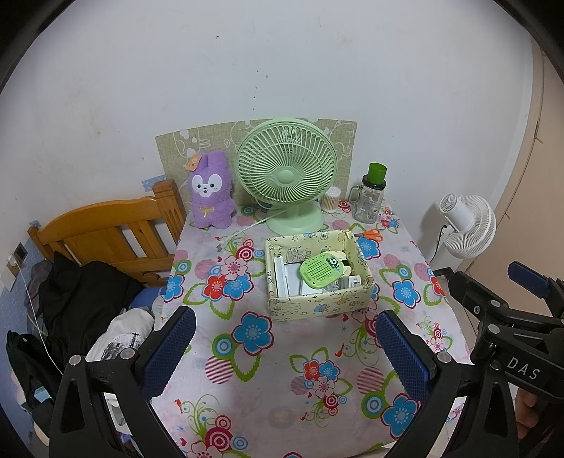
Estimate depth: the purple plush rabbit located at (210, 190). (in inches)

~21.9 in

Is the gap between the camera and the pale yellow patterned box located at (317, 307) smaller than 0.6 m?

Yes

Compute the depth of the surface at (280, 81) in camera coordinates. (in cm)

~44.4 cm

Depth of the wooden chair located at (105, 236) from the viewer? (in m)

~0.652 m

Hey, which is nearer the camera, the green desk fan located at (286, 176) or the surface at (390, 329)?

The surface at (390, 329)

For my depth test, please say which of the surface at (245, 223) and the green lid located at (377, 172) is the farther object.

The surface at (245, 223)

